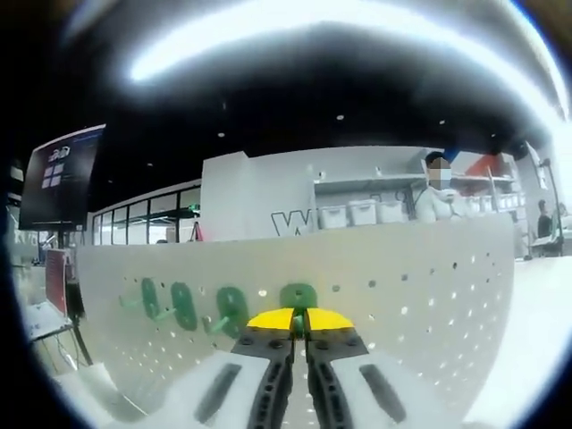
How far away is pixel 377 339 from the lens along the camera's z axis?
0.14m

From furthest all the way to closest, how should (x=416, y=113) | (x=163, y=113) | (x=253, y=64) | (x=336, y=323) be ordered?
1. (x=416, y=113)
2. (x=163, y=113)
3. (x=253, y=64)
4. (x=336, y=323)

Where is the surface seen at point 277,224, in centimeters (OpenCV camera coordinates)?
(-28.1, 7.5, 268.0)

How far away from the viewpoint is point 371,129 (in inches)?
93.46

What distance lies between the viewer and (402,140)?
257.3cm

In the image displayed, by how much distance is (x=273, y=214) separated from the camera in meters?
2.71

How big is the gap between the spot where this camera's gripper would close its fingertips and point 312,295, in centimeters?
0.8

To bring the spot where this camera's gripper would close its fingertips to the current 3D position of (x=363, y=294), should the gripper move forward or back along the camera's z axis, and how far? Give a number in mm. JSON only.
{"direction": "forward", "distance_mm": 24}

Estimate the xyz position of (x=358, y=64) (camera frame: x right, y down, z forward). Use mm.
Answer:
(611, -1539, 1336)

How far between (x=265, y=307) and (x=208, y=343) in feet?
0.23

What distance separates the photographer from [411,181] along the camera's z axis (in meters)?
2.25

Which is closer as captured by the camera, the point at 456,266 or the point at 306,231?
the point at 456,266

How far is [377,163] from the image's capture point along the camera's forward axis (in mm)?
2679

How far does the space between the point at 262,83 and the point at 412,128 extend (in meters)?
2.22

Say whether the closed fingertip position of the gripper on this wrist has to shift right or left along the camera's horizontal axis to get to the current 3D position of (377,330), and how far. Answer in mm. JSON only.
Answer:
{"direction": "right", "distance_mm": 63}

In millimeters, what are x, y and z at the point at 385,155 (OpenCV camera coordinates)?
(1416, -1020, 2684)

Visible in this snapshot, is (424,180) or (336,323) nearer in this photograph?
(336,323)

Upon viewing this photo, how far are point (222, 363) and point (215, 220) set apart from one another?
2.79 m

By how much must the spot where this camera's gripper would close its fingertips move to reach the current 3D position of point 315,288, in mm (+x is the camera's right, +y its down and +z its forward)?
(2, -4, 7)

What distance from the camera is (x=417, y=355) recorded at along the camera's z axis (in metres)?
0.13

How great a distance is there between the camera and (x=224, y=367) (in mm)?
67

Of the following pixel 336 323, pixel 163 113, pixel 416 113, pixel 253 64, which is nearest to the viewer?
pixel 336 323

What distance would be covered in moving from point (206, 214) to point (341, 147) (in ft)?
7.70

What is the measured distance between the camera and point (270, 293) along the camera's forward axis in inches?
4.92

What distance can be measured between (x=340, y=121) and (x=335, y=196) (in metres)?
1.05

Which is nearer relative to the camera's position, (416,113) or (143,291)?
(143,291)

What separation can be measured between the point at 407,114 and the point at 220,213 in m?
3.05
